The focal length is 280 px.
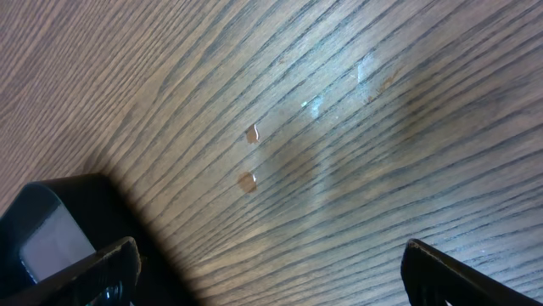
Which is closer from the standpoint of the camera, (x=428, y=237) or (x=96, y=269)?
(x=96, y=269)

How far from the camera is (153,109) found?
18.9 centimetres

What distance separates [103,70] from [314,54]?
0.15 meters

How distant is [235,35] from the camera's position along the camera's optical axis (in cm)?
15.7

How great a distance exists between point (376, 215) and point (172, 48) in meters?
0.16

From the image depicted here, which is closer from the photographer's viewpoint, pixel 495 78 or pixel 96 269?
pixel 96 269

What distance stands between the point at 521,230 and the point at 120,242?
0.17 meters

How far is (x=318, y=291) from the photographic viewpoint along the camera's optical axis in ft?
0.58

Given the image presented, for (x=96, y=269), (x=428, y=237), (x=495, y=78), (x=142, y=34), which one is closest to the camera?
(x=96, y=269)

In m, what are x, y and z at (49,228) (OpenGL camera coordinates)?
(-0.206, -0.072, -0.256)

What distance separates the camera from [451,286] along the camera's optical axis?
0.07 m

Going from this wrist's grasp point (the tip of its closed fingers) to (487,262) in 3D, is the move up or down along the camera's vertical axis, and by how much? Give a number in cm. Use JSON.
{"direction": "down", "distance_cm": 2.1}

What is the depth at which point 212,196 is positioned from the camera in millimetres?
188

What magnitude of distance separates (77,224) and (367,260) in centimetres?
18.3

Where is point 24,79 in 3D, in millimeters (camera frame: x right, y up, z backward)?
(-203, 60, -227)

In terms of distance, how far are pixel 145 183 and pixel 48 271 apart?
0.17 metres

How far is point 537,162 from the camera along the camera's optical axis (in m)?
0.12

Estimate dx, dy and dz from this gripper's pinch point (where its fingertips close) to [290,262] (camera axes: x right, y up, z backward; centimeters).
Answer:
(1.4, -3.7, -8.5)

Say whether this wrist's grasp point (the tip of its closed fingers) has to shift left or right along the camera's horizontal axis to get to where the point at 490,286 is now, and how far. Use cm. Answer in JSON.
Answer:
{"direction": "right", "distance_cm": 5.0}

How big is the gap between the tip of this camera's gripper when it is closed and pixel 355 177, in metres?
0.08

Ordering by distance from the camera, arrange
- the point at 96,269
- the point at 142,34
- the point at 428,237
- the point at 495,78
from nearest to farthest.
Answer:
the point at 96,269 < the point at 495,78 < the point at 428,237 < the point at 142,34

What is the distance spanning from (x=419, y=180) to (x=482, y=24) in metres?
0.07

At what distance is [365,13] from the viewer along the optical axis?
132 mm

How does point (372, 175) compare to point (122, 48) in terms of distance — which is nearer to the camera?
point (372, 175)

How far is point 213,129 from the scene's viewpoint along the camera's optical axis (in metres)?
0.18

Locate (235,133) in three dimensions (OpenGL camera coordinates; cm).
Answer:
(-2.1, 1.2, -17.1)

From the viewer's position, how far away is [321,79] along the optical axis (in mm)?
147
